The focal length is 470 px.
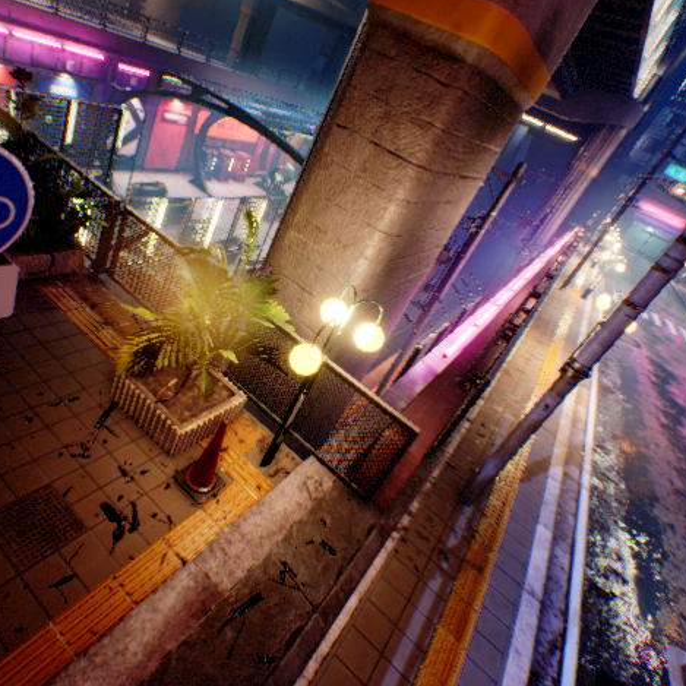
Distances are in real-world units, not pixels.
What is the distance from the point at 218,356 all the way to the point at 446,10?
4374 millimetres

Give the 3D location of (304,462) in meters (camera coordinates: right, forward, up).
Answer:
(-0.48, 5.57, -1.39)

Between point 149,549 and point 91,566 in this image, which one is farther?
point 149,549

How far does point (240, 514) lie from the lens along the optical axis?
4.67 metres

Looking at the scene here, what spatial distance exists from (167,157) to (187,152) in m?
1.86

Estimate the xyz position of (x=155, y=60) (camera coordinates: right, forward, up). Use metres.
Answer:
(-10.45, 24.12, 15.72)

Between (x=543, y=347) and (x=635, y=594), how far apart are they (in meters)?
7.55

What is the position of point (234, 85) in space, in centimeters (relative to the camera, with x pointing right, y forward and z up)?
(-738, 2993, 1742)

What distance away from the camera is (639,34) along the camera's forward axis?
17660 mm

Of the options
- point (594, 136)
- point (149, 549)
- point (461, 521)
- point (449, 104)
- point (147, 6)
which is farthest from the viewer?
point (147, 6)

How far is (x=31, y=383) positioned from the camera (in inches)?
184

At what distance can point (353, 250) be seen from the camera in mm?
5544

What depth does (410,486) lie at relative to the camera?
6443 millimetres

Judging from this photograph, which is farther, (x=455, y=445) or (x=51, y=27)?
(x=51, y=27)

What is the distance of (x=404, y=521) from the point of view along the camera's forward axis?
19.4ft

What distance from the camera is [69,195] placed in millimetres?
5851

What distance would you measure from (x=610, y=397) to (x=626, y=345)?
6.73 m

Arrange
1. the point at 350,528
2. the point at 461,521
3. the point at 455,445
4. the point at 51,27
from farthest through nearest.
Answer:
the point at 51,27 → the point at 455,445 → the point at 461,521 → the point at 350,528

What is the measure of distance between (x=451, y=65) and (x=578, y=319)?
15813mm

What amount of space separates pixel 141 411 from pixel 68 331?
5.66ft

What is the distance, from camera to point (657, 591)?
7.52 meters

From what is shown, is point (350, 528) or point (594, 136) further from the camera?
point (594, 136)

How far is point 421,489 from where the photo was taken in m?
6.55
